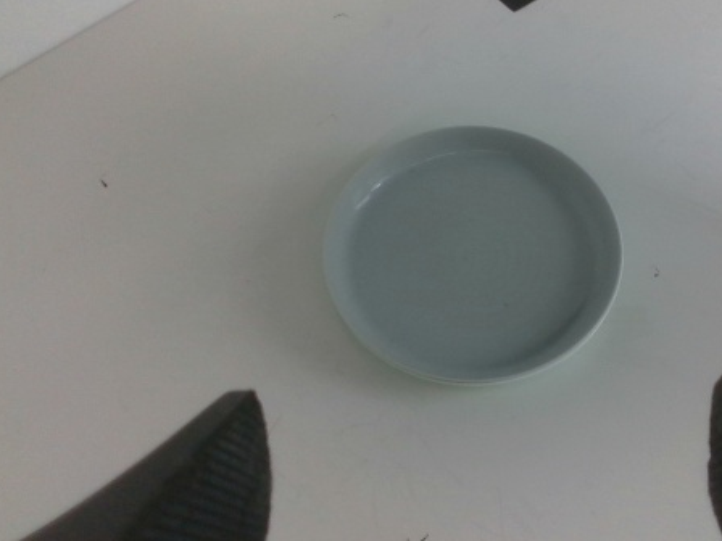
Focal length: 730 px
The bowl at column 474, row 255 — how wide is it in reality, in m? About 0.191 m, judging by the image.
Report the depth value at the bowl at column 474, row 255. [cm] Looks like 48.6 cm.
